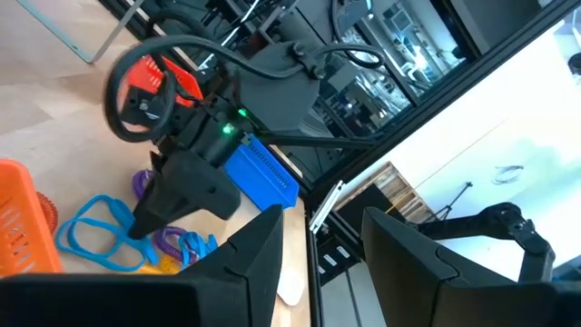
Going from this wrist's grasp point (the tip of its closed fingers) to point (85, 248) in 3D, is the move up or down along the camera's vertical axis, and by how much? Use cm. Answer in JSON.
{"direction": "down", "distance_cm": 5.5}

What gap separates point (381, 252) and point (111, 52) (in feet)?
1.99

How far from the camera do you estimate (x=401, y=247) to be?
74 millimetres

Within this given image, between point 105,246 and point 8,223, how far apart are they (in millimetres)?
92

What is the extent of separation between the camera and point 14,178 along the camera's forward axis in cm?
19.7

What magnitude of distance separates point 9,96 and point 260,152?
38.7cm

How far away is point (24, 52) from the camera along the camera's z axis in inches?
14.16

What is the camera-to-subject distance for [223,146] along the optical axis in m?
0.27

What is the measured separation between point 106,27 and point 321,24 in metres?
0.46

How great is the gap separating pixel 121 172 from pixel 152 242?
0.332 feet

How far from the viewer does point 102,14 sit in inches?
23.31

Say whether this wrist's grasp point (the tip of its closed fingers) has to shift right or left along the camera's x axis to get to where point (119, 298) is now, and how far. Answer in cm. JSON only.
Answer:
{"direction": "left", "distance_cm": 3.2}

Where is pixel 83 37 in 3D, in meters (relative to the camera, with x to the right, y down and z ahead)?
(-0.349, -0.215, 0.482)

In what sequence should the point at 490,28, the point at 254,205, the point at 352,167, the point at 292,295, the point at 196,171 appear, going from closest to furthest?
the point at 196,171 → the point at 292,295 → the point at 254,205 → the point at 352,167 → the point at 490,28

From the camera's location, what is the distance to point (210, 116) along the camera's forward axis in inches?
10.44

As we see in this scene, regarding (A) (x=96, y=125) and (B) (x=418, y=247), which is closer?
(B) (x=418, y=247)

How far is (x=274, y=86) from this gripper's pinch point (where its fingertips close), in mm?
161

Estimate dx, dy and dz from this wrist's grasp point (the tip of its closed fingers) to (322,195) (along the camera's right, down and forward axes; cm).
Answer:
(6.8, 5.6, 66.2)

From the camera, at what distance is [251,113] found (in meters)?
0.24

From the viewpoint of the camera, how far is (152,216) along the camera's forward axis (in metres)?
0.28

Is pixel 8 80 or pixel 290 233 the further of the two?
pixel 290 233

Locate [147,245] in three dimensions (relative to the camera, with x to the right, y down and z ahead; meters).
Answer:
(-0.153, 0.083, 0.307)

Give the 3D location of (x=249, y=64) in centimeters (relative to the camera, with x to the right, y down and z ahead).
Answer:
(-3.4, -8.0, 22.7)

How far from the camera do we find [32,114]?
0.31 m

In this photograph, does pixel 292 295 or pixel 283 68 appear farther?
pixel 292 295

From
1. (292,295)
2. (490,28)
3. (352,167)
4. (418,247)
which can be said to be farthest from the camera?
(490,28)

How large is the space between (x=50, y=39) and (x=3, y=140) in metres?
0.23
